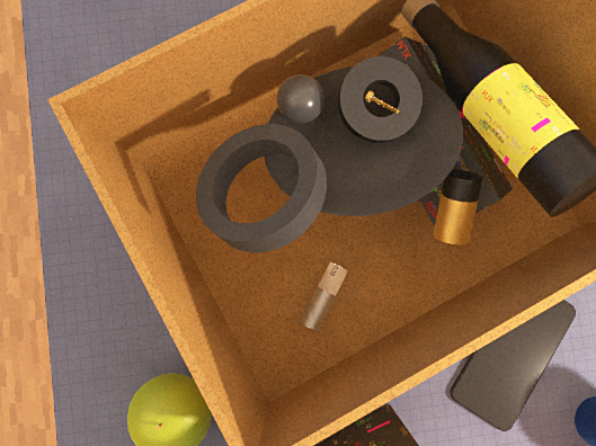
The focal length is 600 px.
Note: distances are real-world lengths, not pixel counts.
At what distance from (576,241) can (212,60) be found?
0.375 metres

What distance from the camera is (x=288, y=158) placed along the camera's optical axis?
52.5cm

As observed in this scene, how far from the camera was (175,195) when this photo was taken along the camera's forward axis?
2.110 ft

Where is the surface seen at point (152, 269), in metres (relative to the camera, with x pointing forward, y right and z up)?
(0.432, -0.103, -0.033)

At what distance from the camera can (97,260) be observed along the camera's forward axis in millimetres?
640

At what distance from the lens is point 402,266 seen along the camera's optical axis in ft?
2.083

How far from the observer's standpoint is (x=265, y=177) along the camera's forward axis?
64.4 cm

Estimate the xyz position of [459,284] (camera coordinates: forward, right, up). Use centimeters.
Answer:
(63.3, 17.3, -6.6)

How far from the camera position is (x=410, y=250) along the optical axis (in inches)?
25.06

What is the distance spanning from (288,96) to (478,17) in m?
0.251

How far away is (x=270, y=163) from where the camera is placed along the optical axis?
0.514 m

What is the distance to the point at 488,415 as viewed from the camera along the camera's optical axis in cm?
61.5

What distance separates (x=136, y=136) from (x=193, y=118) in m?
0.060

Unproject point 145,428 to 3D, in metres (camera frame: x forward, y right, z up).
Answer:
(0.555, -0.138, -0.187)

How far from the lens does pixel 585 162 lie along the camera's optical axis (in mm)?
431
